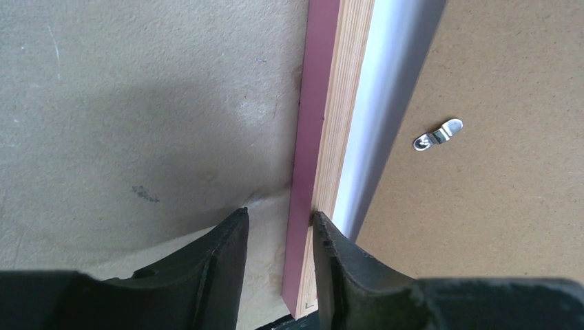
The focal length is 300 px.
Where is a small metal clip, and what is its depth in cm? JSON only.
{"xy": [451, 127], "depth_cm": 15.4}
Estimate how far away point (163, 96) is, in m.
0.105
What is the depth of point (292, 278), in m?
0.188
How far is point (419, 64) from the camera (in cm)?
13.8
